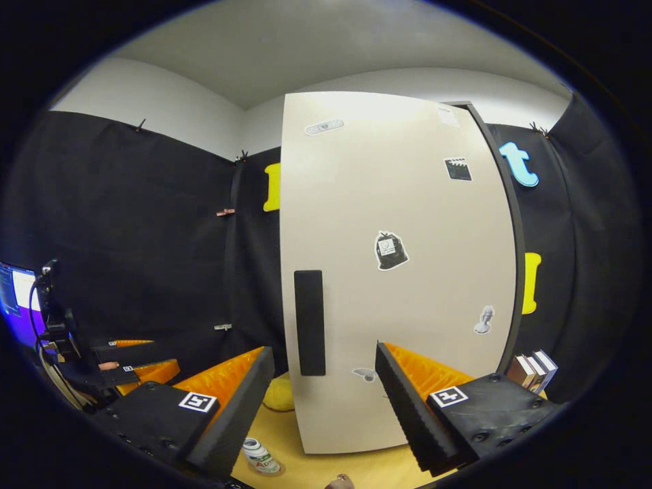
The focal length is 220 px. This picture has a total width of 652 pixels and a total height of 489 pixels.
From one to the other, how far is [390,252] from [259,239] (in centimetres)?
91.3

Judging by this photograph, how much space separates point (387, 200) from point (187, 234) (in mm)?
989

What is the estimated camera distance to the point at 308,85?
1.638 m

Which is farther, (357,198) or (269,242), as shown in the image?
(269,242)

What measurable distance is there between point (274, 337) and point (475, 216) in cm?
100.2

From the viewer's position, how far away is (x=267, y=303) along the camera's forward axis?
38.86 inches

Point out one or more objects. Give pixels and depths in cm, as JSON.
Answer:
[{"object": "tall beige cabinet door", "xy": [398, 272], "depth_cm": 26.3}]

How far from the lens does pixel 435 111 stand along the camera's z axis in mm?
292

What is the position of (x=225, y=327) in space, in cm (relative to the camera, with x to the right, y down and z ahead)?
(-50.0, 46.4, 92.7)

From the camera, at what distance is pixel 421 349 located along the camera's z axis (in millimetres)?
250

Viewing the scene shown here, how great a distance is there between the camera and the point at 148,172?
2.530ft

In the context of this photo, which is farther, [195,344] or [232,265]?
[232,265]

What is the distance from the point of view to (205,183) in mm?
1083

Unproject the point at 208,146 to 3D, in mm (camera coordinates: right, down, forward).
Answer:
(-939, -912, 1413)

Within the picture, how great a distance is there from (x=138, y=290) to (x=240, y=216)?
715 millimetres

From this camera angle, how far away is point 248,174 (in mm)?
1239

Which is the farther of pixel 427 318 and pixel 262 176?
pixel 262 176

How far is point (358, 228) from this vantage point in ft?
0.893
